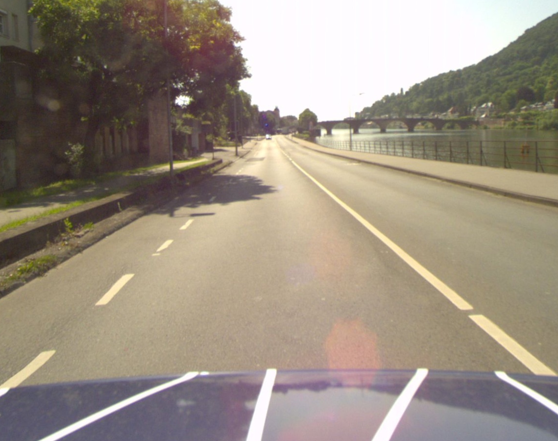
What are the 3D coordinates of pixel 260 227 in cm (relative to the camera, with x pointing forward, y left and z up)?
(884, 37, -9)

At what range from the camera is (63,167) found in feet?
54.6

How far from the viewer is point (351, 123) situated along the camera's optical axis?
2035 inches

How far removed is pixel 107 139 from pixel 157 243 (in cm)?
1718

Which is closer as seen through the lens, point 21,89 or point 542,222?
point 542,222

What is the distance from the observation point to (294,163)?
30.1m

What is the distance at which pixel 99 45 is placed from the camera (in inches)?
585

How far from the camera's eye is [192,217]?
10.5 meters

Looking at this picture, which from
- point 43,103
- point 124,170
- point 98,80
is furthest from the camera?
point 124,170

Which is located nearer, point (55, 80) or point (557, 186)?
point (557, 186)

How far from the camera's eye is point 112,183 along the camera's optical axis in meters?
16.3

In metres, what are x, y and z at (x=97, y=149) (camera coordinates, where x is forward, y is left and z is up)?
(21.66, 8.98, 3.53)

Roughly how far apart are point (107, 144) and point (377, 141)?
21844 mm

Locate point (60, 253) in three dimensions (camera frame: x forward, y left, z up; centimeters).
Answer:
(695, 336, -47)

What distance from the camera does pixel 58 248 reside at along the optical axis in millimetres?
7245

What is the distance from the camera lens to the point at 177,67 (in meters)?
16.2

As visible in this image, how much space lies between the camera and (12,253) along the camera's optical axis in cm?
606

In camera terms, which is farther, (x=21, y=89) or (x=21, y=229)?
(x=21, y=89)

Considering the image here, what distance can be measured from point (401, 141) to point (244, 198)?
19169mm

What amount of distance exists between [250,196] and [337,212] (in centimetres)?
404

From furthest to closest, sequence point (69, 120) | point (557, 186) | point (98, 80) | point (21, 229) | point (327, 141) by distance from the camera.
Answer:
point (327, 141) → point (98, 80) → point (69, 120) → point (557, 186) → point (21, 229)

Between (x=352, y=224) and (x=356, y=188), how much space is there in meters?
6.13

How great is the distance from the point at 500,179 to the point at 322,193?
6.21 meters
